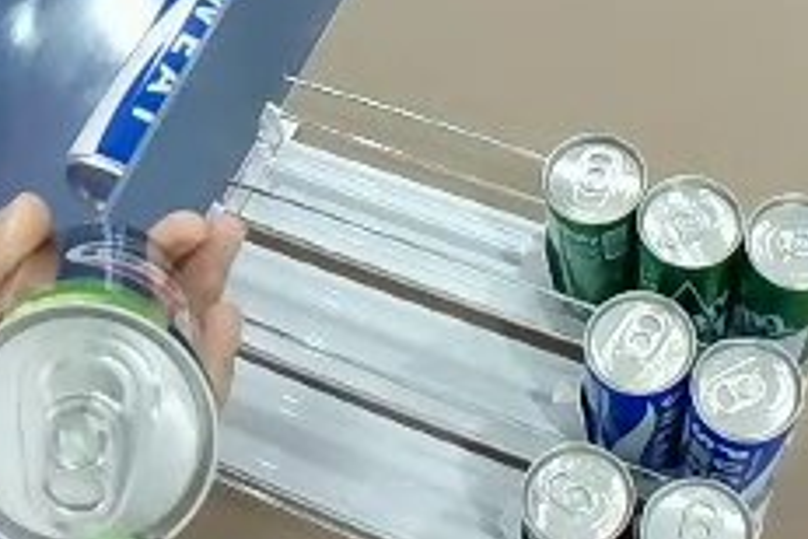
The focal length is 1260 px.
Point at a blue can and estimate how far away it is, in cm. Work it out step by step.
Position in the image: (638, 341)
Edge pixels: (584, 373), (688, 387)
Span in pixels = √((688 − 584)² + (387 − 373)²) = 105 px
Real span ≈ 4.8 cm
Depth = focal length × real span / span in pixels = 1260 × 4.8 / 105 = 57.6 cm
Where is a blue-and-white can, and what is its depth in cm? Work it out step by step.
Position in the image: (750, 386)
Edge pixels: (692, 395), (787, 429)
Span in pixels = √((787 − 692)² + (429 − 395)²) = 101 px
Real span ≈ 4.6 cm
Depth = focal length × real span / span in pixels = 1260 × 4.6 / 101 = 57.4 cm
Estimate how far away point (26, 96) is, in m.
0.611
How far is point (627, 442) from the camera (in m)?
0.615
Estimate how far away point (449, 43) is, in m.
0.847
